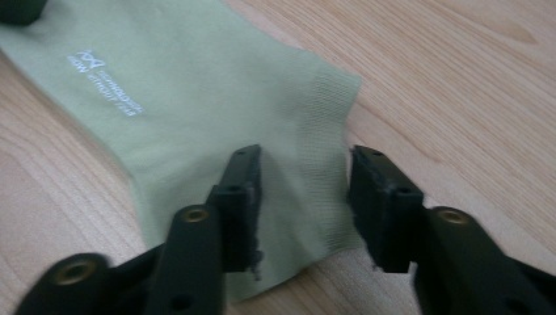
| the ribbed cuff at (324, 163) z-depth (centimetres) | 9.4 |
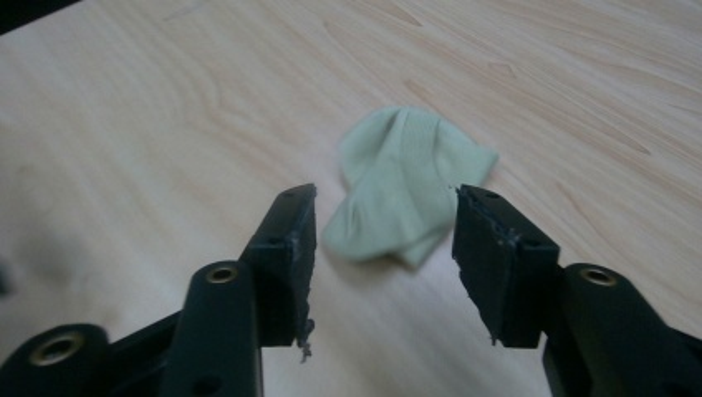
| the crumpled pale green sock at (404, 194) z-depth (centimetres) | 18.7 |
